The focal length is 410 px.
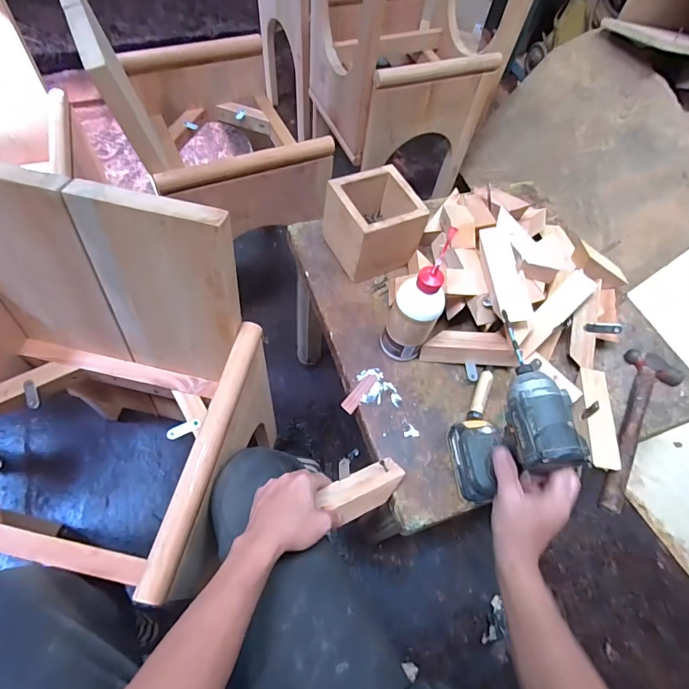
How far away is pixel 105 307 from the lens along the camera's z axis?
67.5 cm

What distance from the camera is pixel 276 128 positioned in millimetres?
1204

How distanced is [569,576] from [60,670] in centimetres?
111.6

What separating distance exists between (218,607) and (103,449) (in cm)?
91.9

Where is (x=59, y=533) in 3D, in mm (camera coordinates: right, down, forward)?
(-698, 462, 1015)

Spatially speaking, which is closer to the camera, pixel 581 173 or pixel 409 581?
pixel 409 581

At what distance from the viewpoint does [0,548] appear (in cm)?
60.2

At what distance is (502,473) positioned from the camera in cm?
48.5

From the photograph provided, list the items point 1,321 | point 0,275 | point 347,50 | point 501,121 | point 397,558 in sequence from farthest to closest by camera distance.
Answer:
1. point 501,121
2. point 347,50
3. point 397,558
4. point 1,321
5. point 0,275

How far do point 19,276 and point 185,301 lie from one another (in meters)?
0.285

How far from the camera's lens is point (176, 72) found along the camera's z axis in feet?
3.707

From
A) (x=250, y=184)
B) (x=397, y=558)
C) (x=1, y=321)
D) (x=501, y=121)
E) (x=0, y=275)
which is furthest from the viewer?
(x=501, y=121)

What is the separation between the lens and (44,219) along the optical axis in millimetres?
547

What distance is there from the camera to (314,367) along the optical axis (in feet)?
4.291

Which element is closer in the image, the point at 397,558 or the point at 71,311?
the point at 71,311

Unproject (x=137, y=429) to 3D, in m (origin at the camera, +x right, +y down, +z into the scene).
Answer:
(-0.579, 0.239, 1.161)

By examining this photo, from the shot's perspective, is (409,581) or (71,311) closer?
(71,311)

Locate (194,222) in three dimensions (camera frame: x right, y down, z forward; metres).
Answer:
(-0.178, -0.146, 0.494)

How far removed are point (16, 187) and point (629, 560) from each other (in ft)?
4.973

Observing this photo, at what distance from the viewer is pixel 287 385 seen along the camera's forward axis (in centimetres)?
127.6

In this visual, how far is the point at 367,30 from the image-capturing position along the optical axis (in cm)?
105.3

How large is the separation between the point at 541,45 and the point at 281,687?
2.932m

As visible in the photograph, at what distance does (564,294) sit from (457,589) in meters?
0.773
